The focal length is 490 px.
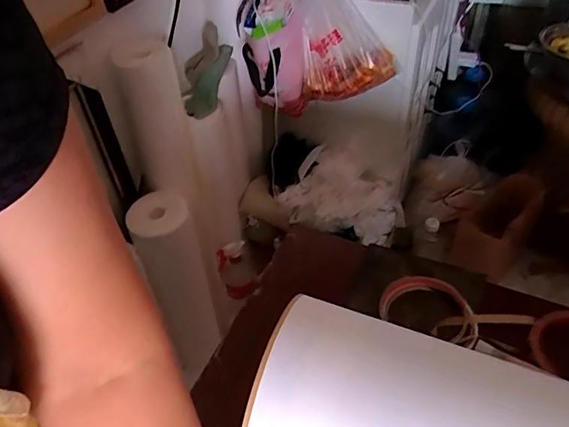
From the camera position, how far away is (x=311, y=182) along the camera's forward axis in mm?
1320

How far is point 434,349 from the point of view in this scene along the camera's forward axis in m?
0.358

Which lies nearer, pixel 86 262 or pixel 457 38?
pixel 86 262

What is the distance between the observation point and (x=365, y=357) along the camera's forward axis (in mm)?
344

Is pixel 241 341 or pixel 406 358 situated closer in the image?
pixel 406 358

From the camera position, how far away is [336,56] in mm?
1107

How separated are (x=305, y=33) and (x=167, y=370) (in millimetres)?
981

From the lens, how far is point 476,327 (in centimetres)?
49.0

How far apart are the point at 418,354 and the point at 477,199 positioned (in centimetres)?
116.6

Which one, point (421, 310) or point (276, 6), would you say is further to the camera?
point (276, 6)

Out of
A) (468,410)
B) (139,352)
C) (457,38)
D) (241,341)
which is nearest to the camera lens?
(139,352)

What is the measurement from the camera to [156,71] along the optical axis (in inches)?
38.52

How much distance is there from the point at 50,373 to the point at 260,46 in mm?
925

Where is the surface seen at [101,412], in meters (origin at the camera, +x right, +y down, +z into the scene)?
(-0.099, 0.108, 0.262)

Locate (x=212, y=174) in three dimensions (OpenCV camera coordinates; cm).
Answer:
(-19.1, -10.4, 127.2)

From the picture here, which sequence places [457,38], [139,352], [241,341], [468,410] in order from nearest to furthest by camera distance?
1. [139,352]
2. [468,410]
3. [241,341]
4. [457,38]

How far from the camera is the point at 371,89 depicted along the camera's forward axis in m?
1.218

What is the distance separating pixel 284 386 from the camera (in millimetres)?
335

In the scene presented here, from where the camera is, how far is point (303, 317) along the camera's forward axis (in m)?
0.370

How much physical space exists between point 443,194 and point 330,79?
565 mm

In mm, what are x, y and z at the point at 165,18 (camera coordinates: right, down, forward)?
(-270, -441, 1071)

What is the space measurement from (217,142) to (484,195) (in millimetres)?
771

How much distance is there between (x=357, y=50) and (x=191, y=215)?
52.6 cm
